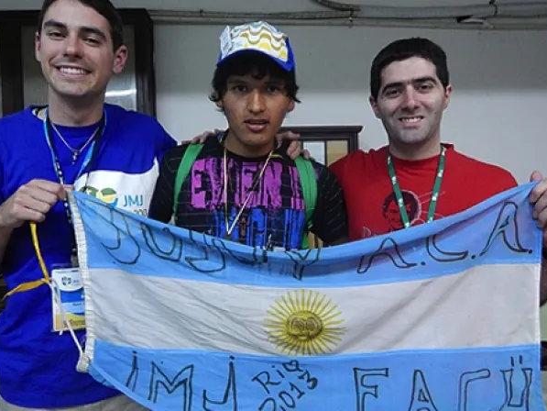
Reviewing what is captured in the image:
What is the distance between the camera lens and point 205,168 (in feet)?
4.19

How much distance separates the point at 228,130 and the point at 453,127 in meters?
2.15

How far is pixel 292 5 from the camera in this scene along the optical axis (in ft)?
9.51

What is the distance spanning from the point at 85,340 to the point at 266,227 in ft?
1.59

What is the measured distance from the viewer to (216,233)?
124 centimetres

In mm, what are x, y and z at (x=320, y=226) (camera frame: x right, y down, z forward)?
(122, 54, 1340)

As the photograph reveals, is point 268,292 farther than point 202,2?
No

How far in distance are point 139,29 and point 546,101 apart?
2.44 m

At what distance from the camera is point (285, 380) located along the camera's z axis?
116 cm

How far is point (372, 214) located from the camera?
1.34m

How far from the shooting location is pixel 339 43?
2948 mm

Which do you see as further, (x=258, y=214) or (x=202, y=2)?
(x=202, y=2)

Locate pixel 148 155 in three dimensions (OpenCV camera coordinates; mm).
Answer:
(-317, -127, 1300)

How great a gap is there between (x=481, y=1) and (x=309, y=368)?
8.83ft

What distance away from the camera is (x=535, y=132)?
10.4 ft

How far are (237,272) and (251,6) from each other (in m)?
2.15

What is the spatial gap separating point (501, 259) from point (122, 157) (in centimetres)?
93

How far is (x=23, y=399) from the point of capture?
1150 millimetres

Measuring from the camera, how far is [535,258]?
1.19 metres

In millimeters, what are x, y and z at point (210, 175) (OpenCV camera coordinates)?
(-157, -74, 1272)

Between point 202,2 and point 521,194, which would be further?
point 202,2
